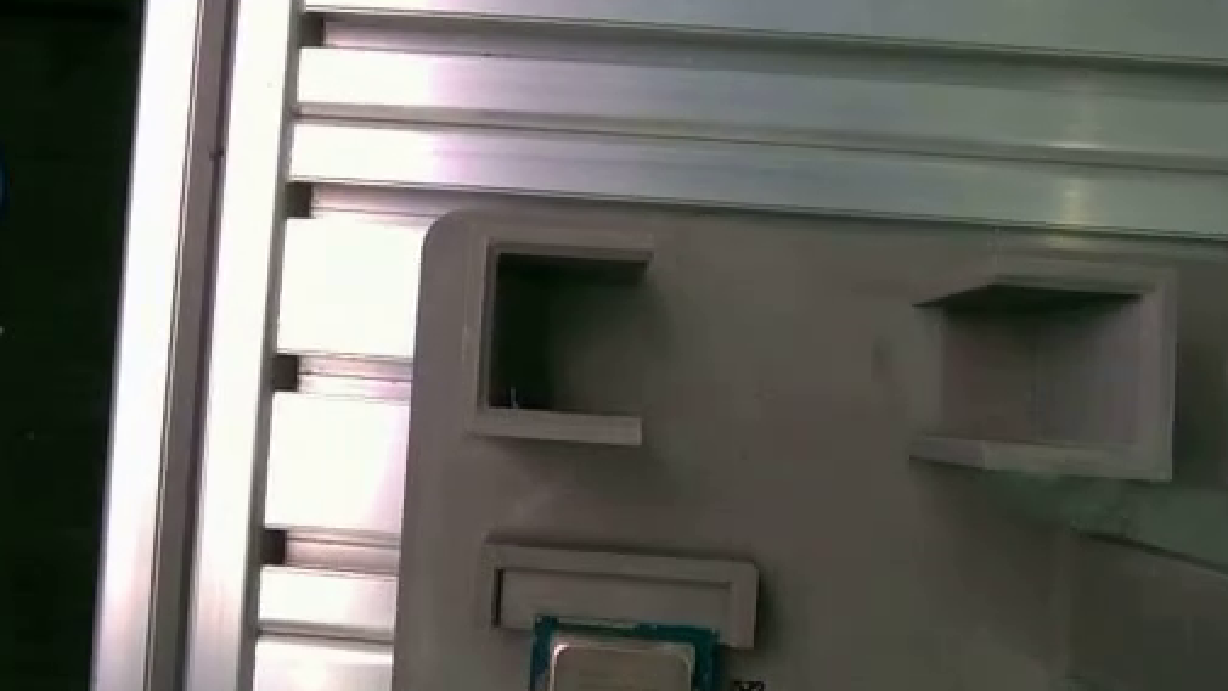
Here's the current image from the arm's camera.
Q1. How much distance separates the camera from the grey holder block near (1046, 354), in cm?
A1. Around 20.0 centimetres

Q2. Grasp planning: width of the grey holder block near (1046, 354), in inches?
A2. Around 2.0 inches

